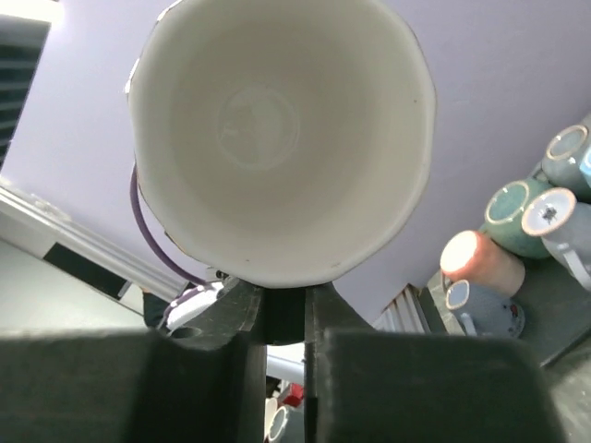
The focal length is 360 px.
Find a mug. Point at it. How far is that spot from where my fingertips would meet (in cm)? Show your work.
Where the fingertips would meet: pixel (289, 264), depth ≈ 14.9 cm
Mug: pixel (483, 313), depth ≈ 47.8 cm
Forward = object depth - fingertip depth = 47.8 - 14.9 = 32.9 cm
Right of the fingertips ≈ 24.5 cm
Down from the fingertips ≈ 10.6 cm
Total distance = √(forward² + right² + down²) = √(32.9² + 24.5² + 10.6²) = 42.4 cm
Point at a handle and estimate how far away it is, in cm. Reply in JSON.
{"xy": [573, 260], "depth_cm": 40.5}
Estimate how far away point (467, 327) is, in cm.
48.5
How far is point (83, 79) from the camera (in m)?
0.675
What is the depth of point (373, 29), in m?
0.098
